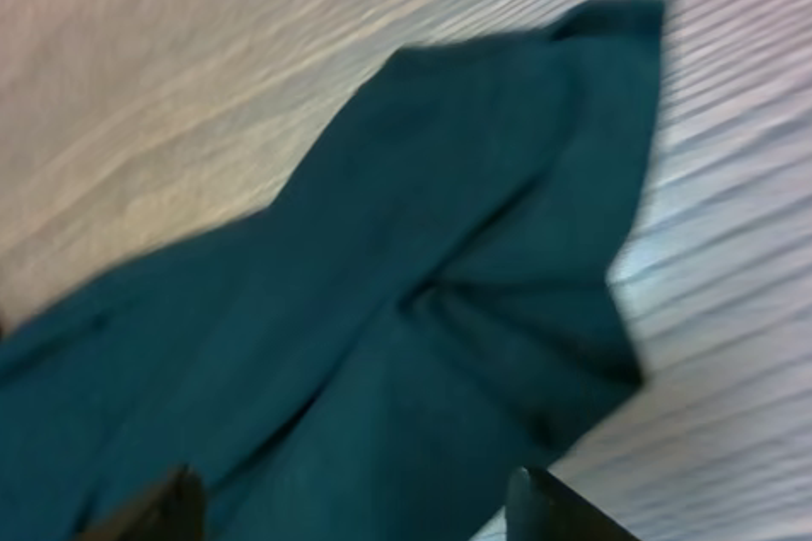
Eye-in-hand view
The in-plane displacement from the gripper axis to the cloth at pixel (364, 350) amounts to 0.4cm to the right and 3.6cm down.
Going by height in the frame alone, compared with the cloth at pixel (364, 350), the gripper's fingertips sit lower.
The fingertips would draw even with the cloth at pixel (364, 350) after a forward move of 11.0cm.
